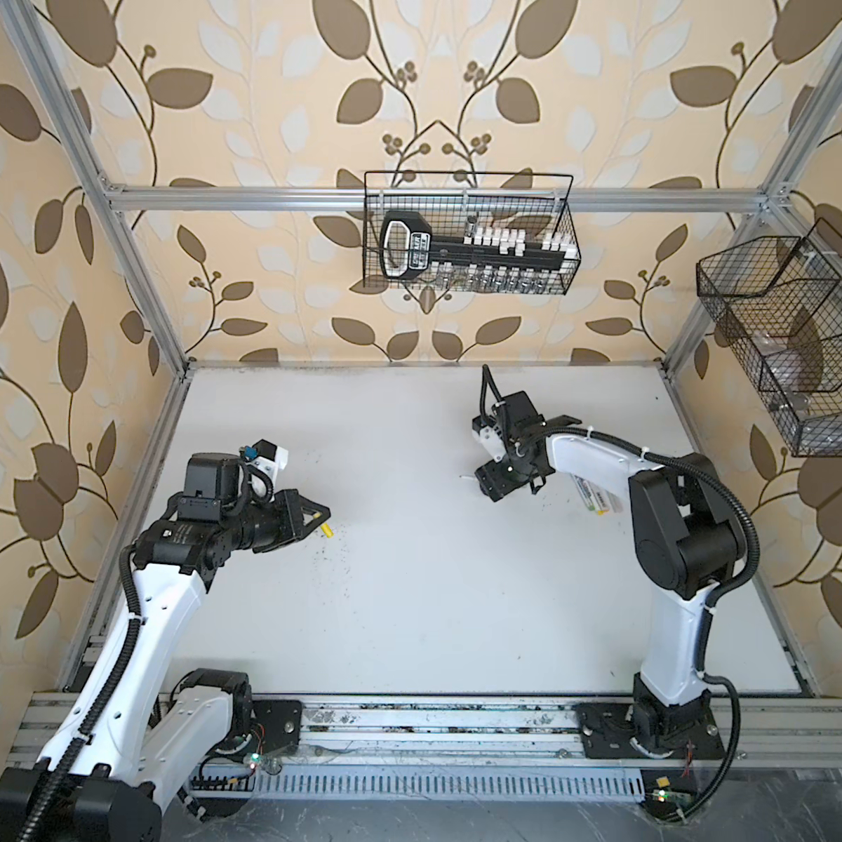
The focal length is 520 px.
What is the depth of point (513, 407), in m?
0.827
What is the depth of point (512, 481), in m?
0.905
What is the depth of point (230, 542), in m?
0.596
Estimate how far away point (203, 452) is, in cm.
62.2
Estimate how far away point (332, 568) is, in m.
0.918
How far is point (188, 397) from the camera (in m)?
1.203
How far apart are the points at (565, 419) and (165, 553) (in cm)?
55.5
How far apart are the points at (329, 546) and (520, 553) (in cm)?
34.3
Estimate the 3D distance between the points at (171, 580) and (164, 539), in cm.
5.1
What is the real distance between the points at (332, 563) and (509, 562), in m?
0.315
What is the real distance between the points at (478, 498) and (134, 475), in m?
0.728
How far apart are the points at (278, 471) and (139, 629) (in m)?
0.285
